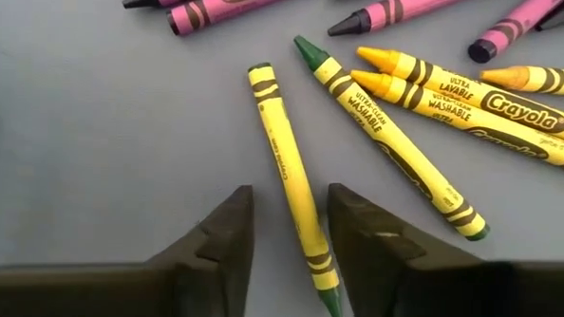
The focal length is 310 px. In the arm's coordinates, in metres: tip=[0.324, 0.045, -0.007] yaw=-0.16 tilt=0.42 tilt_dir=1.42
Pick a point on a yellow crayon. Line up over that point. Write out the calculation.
Yellow crayon: pixel (527, 79)
Spot straight below the gripper: (287, 203)
Gap right in the image: about 0.079 m
Gap up in the image: about 0.041 m
Image right, in the arm's axes = (cos(yaw), sin(yaw)) = (cos(-0.16), sin(-0.16)) = (0.987, -0.159)
Image up, in the arm's axes = (-sin(yaw), cos(yaw)) = (0.159, 0.987)
Move = gap right * image right + gap up * image up = 0.079 * (0.987, -0.159) + 0.041 * (0.159, 0.987) = (0.084, 0.028) m
Target = tip + move = (0.324, 0.045) + (0.084, 0.028) = (0.408, 0.073) m
Length of the move = sqrt(0.084^2 + 0.028^2) = 0.089 m
Lined up already (within 0.02 m)? 0.089 >= 0.02, so no
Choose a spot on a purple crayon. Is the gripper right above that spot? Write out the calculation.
Purple crayon: pixel (499, 37)
Spot straight below the gripper: (287, 203)
Gap right in the image: about 0.069 m
Gap up in the image: about 0.055 m
Image right, in the arm's axes = (cos(yaw), sin(yaw)) = (cos(-0.16), sin(-0.16)) = (0.987, -0.159)
Image up, in the arm's axes = (-sin(yaw), cos(yaw)) = (0.159, 0.987)
Move = gap right * image right + gap up * image up = 0.069 * (0.987, -0.159) + 0.055 * (0.159, 0.987) = (0.077, 0.043) m
Target = tip + move = (0.324, 0.045) + (0.077, 0.043) = (0.401, 0.088) m
Length of the move = sqrt(0.077^2 + 0.043^2) = 0.088 m
Lined up (within 0.02 m)? 0.088 >= 0.02, so no
